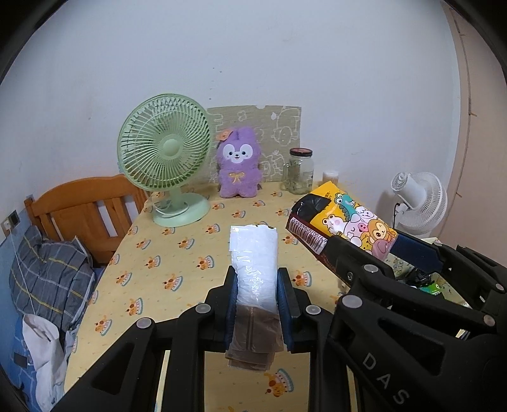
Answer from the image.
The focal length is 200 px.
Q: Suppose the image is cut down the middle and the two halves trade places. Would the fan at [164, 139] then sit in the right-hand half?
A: Yes
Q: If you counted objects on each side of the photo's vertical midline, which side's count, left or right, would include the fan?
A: Left
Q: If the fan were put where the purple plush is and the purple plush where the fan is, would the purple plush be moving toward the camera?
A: Yes
